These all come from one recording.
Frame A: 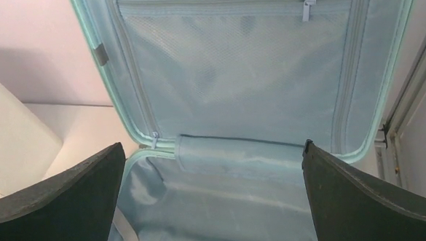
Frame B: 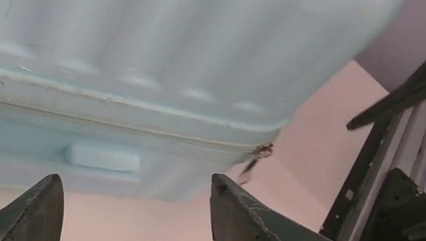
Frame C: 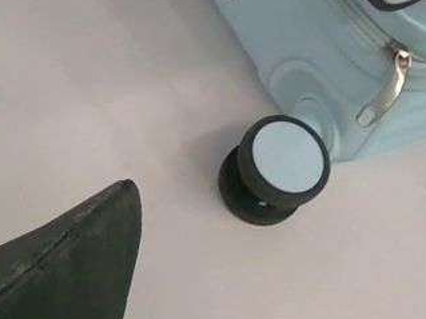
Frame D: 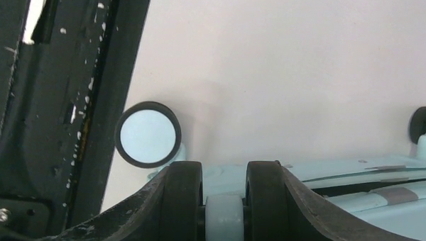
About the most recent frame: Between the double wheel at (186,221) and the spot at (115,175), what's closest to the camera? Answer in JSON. {"estimate": "double wheel at (186,221)"}
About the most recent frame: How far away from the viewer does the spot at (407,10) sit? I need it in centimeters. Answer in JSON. {"estimate_cm": 38.5}
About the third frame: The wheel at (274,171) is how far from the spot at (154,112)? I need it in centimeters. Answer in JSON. {"estimate_cm": 10.2}
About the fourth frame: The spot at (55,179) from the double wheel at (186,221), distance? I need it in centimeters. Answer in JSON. {"estimate_cm": 22.8}
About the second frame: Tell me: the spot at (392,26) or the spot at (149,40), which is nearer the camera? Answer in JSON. {"estimate": "spot at (149,40)"}
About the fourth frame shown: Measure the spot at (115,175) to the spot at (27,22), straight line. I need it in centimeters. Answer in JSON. {"estimate_cm": 15.0}
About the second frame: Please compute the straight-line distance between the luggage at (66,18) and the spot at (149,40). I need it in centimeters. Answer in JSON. {"estimate_cm": 3.6}
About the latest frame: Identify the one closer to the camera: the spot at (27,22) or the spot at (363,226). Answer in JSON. {"estimate": "spot at (363,226)"}
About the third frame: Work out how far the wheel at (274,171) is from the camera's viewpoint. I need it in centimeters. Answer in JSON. {"estimate_cm": 32.1}
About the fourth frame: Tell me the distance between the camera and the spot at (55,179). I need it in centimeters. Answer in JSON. {"estimate_cm": 28.2}
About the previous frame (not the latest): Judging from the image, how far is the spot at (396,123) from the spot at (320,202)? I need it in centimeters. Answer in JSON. {"estimate_cm": 7.3}
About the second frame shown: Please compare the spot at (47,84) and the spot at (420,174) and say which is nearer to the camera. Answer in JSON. {"estimate": "spot at (47,84)"}
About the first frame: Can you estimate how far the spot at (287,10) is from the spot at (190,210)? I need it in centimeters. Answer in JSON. {"estimate_cm": 42.3}
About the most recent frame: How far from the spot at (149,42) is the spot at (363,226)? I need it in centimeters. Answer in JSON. {"estimate_cm": 26.4}
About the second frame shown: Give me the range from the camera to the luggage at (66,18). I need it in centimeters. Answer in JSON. {"estimate_cm": 16.1}
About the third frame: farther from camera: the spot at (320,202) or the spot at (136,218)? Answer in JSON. {"estimate": "spot at (320,202)"}
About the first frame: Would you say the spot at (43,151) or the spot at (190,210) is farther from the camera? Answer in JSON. {"estimate": "spot at (43,151)"}
